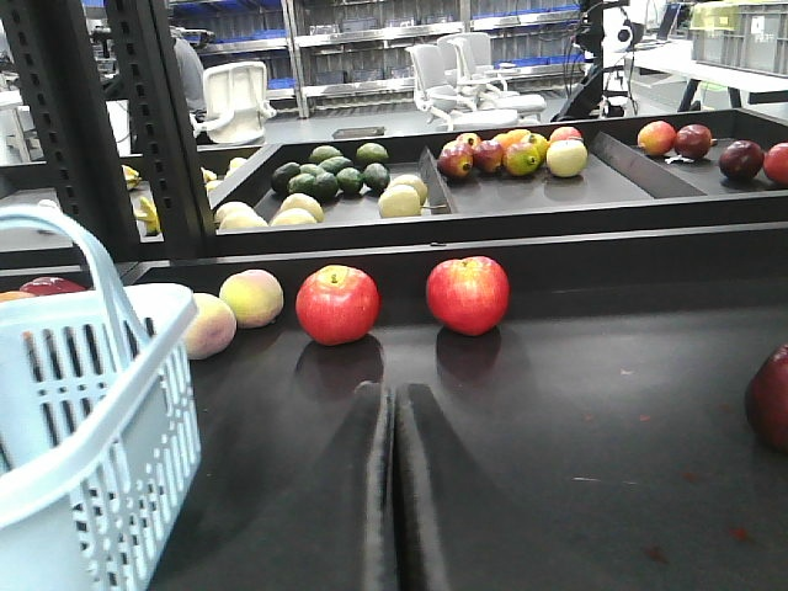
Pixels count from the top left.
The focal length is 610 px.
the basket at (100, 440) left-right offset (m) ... left: 0.144
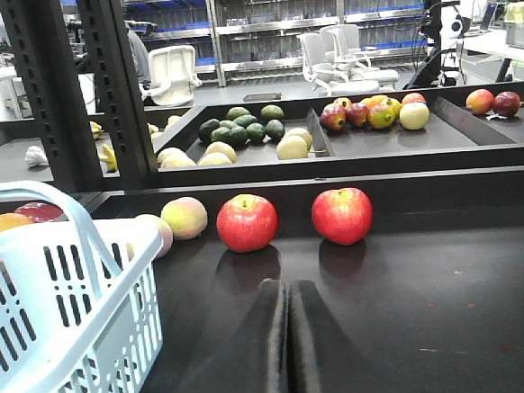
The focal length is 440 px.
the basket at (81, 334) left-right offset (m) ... left: 0.145
